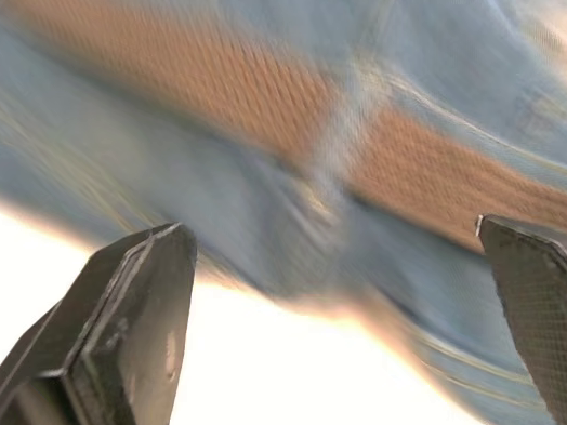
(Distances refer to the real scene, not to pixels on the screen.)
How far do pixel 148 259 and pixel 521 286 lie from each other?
0.068 m

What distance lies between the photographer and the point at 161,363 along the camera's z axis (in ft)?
0.259

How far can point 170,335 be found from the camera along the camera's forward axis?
8.3 centimetres

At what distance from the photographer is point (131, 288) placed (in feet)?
0.220

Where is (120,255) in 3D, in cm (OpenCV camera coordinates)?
(-2.8, 0.7, 7.5)

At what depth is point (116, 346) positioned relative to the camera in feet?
0.205

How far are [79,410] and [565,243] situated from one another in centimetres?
7.9

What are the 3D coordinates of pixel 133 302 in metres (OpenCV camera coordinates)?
(-0.023, 0.014, 0.067)

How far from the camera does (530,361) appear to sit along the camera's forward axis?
8.0 centimetres

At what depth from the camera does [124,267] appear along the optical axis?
0.232 feet

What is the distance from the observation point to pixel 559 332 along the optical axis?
2.59 inches

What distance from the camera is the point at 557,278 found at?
0.216 ft

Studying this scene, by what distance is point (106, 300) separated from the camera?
0.211 feet

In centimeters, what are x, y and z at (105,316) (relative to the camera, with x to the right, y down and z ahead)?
(-2.5, 1.5, 6.3)
